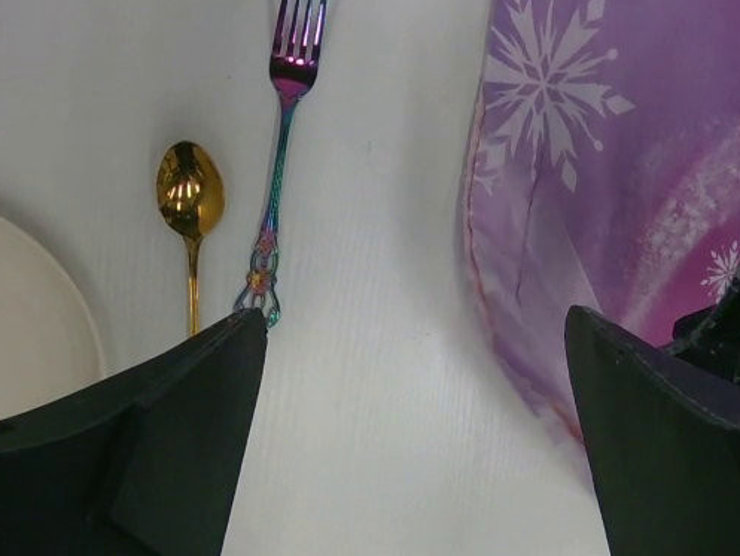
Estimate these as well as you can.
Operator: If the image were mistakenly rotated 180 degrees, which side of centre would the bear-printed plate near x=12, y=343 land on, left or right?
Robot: right
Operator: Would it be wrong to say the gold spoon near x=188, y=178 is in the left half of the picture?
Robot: no
